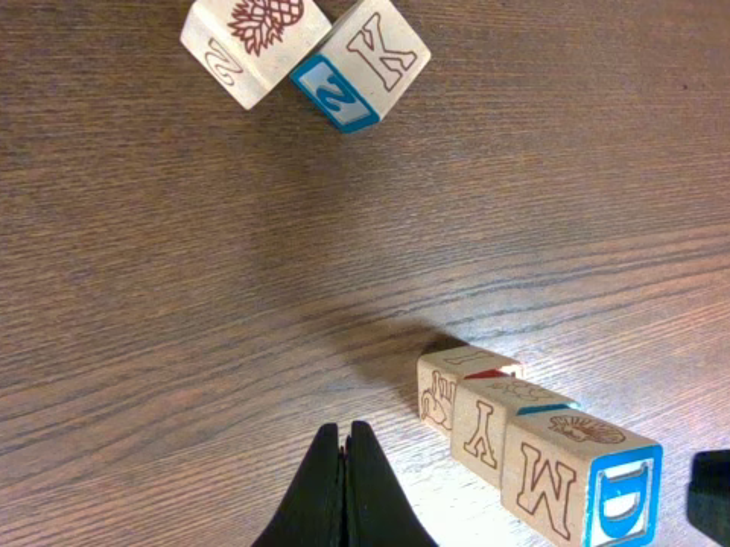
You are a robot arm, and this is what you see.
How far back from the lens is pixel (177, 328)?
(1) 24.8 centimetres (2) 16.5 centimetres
2
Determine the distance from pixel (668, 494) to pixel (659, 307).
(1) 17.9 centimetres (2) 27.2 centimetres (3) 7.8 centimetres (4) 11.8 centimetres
4
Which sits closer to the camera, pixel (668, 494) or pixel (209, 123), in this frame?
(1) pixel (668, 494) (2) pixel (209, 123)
2
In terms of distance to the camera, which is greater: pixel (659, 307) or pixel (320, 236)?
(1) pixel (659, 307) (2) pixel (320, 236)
1
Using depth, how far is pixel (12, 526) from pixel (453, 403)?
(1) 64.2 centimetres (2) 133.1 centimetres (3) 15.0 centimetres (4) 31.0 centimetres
3
